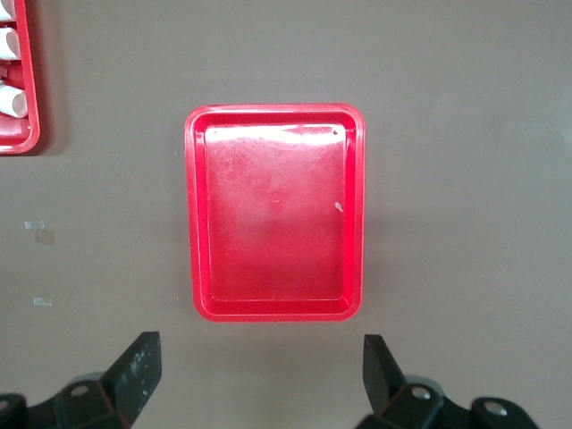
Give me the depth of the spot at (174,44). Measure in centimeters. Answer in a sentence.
The depth is 51.7 cm.
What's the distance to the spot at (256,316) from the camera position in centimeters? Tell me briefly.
Depth: 54.9 cm.
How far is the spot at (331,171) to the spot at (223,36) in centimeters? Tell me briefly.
Estimated: 25.9 cm.
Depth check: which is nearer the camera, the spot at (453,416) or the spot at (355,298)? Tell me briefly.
Closer: the spot at (453,416)
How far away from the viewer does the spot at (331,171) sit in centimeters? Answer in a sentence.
The spot at (331,171) sits about 54.1 cm away.
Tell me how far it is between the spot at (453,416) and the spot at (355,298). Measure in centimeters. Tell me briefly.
Somewhere around 45.2 cm.
